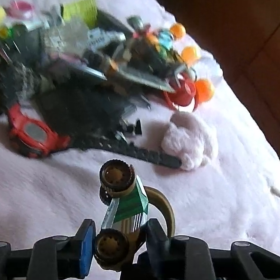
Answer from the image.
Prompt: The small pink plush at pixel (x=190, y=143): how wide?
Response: ~0.070 m

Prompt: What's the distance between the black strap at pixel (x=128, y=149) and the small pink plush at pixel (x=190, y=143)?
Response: ~0.077 m

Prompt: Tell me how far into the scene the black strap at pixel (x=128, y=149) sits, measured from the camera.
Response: ~0.290 m

